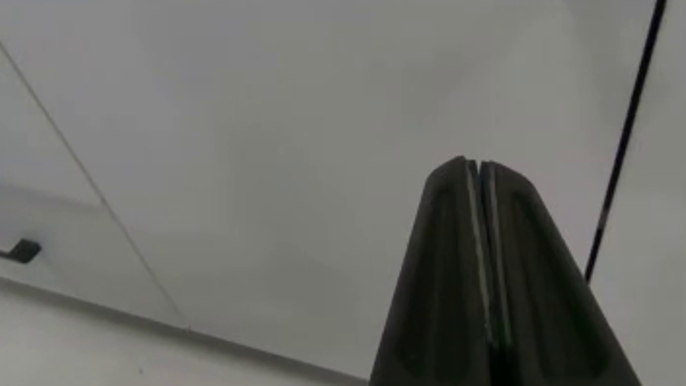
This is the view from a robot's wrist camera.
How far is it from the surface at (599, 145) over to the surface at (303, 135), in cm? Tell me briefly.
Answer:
Around 17.5 cm.
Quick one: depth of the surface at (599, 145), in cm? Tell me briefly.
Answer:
Roughly 32.5 cm from the viewpoint.
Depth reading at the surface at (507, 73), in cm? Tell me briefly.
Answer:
Its depth is about 30.7 cm.
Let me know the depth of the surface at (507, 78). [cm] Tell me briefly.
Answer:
Maybe 31.0 cm.
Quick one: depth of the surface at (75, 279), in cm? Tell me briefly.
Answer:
Maybe 74.9 cm.
